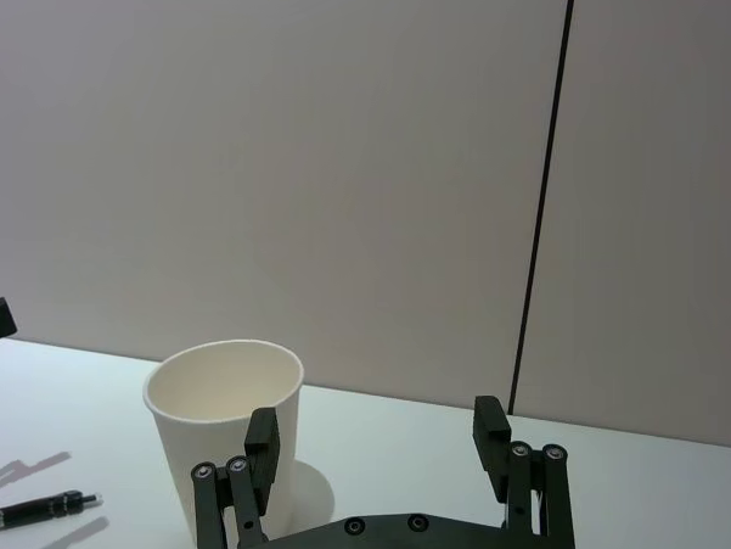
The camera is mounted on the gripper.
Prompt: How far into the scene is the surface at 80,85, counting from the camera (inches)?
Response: Approx. 16 inches.

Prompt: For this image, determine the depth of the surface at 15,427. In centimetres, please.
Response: Approx. 40 centimetres.

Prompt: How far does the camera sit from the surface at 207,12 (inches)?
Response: Approx. 15 inches.

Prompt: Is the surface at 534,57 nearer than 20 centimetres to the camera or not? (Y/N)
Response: N.

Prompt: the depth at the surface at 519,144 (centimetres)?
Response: Approx. 35 centimetres.

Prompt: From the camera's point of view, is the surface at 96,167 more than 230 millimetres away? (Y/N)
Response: Y.

